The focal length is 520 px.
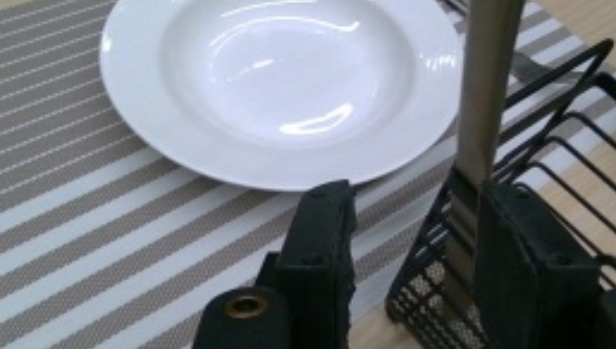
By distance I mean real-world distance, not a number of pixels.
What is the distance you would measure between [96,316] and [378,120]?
0.181 m

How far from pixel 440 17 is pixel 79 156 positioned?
0.766 ft

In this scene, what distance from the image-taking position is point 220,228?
0.923 ft

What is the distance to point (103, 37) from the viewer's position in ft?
1.013

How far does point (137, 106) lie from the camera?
0.284 m

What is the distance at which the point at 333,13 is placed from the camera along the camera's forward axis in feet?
1.198

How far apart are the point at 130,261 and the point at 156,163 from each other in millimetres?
60

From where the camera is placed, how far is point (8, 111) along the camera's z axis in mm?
320

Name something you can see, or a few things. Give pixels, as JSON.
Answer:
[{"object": "knife", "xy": [493, 56]}]

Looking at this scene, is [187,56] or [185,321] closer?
[185,321]

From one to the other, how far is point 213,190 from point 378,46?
0.482 feet

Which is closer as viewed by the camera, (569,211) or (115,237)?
(115,237)

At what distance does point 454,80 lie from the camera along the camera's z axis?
0.305 m

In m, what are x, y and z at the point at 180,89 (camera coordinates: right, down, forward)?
(-0.072, -0.048, 0.311)

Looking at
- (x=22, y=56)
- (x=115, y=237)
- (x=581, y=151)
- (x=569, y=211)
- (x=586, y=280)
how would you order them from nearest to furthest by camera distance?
1. (x=586, y=280)
2. (x=115, y=237)
3. (x=569, y=211)
4. (x=581, y=151)
5. (x=22, y=56)

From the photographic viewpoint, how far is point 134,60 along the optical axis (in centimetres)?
30.5

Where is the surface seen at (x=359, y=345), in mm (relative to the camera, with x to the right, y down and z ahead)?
(25, 83, 247)

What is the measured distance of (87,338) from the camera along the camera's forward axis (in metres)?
0.247
